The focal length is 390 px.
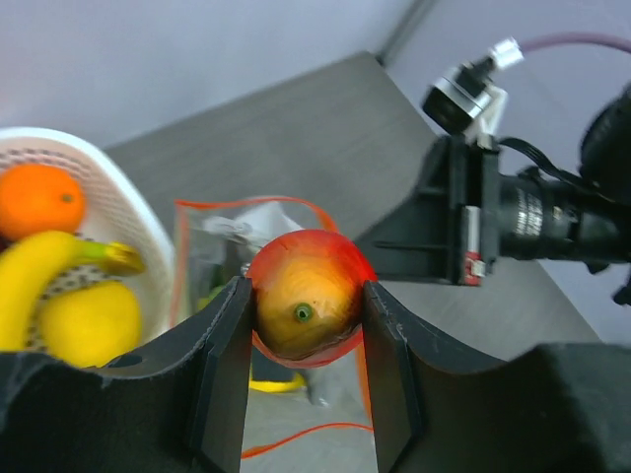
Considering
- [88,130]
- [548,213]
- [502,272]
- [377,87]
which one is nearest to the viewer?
[548,213]

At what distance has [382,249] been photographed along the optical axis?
258mm

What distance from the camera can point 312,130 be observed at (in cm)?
57.5

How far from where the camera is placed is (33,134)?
337 mm

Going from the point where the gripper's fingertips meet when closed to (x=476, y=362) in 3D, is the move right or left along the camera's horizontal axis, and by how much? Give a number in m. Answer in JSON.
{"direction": "right", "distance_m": 0.032}

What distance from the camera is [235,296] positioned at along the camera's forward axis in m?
0.120

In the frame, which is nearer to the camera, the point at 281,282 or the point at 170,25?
the point at 281,282

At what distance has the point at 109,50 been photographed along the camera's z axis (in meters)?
0.337

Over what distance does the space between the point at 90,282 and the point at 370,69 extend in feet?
1.810

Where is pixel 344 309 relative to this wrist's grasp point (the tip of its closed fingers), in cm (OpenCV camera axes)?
(1.3, 0.5, -2.2)

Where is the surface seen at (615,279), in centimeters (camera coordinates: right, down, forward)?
(48.2, 6.6, 61.6)

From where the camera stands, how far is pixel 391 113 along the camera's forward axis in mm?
656

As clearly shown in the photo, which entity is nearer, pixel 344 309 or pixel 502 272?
pixel 344 309

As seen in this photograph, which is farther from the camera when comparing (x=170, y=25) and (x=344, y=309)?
(x=170, y=25)

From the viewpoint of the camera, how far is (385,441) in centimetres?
10.2

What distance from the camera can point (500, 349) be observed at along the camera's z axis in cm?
55.9

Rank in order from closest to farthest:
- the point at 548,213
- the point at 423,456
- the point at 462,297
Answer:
the point at 423,456 < the point at 548,213 < the point at 462,297

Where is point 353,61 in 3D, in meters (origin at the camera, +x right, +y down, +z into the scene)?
(0.064, -0.307, 0.667)

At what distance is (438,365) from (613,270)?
712 mm

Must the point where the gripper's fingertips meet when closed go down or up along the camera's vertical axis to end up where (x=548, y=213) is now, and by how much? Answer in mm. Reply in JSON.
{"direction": "up", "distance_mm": 34}

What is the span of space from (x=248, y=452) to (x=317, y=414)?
8.5 centimetres

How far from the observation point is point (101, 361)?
314mm

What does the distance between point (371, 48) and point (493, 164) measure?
1.786 feet

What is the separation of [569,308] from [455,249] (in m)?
0.538

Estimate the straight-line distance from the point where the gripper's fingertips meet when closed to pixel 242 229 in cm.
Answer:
13.7

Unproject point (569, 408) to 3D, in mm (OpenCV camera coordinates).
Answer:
(23, 16, 35)

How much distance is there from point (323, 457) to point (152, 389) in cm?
42.2
